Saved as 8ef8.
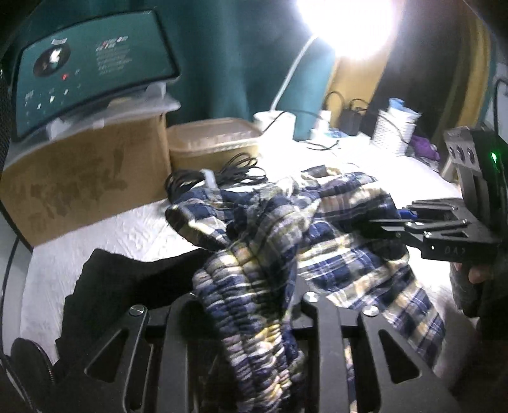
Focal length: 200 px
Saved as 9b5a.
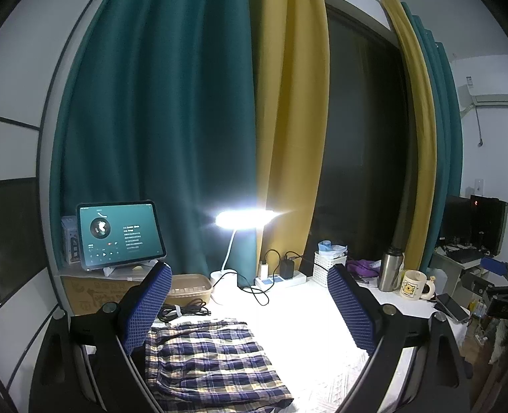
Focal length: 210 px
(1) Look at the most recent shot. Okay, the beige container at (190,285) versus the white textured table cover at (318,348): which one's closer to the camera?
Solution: the white textured table cover
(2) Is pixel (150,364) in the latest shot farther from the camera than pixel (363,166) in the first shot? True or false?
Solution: false
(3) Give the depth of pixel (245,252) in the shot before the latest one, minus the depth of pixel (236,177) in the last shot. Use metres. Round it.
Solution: -0.47 metres
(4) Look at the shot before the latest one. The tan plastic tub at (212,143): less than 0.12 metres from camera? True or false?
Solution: false
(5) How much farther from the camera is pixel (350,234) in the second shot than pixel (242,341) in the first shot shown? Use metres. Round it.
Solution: 0.85 metres
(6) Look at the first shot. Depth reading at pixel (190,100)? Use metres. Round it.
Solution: 0.31 metres
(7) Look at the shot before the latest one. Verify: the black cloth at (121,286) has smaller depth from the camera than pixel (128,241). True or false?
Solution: true
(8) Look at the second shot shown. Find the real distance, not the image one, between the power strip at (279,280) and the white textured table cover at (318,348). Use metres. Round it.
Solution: 0.33 metres
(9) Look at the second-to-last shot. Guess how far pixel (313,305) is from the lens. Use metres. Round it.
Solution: 0.07 metres
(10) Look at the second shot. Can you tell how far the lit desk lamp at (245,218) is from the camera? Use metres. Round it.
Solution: 0.51 metres
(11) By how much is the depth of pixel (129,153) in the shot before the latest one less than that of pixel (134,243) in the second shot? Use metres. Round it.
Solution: 0.29 metres
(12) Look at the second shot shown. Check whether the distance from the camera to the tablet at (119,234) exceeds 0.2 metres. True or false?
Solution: true
